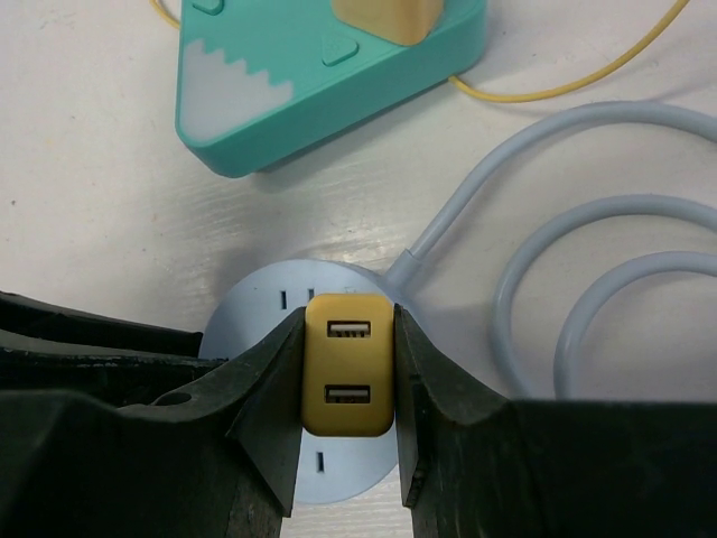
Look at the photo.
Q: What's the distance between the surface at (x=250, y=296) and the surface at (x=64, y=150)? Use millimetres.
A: Somewhere around 164 millimetres.
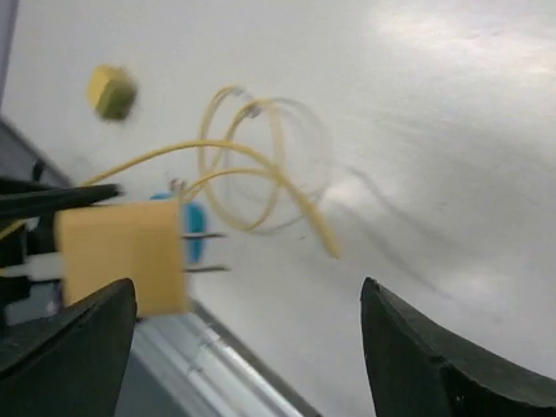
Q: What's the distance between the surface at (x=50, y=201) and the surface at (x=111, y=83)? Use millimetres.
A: Somewhere around 349 millimetres.
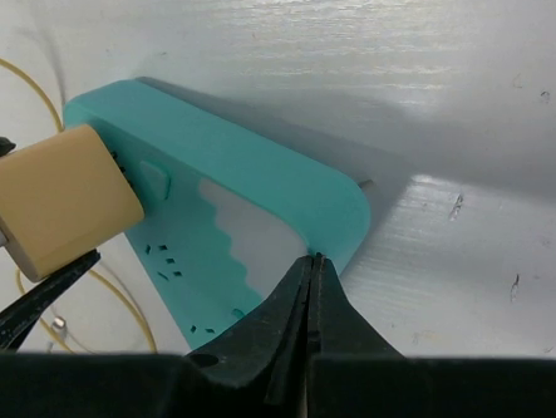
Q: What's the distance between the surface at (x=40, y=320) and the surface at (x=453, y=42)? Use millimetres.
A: Somewhere around 348 millimetres.
